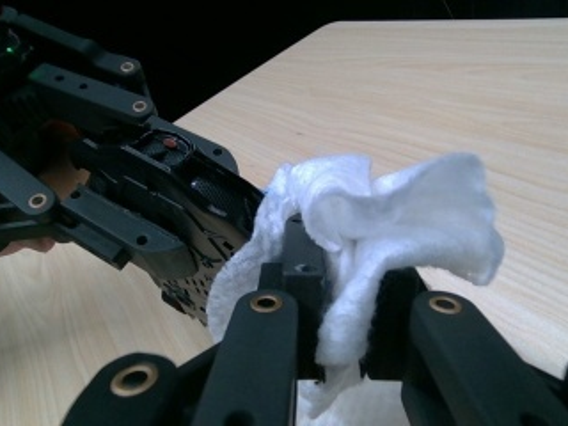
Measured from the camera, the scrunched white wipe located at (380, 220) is 3.3 inches away.
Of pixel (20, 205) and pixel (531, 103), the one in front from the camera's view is pixel (20, 205).
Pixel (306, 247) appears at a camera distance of 3.2 inches.
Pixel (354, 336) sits 3.0 inches from the camera.
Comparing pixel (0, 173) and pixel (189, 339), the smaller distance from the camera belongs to pixel (0, 173).
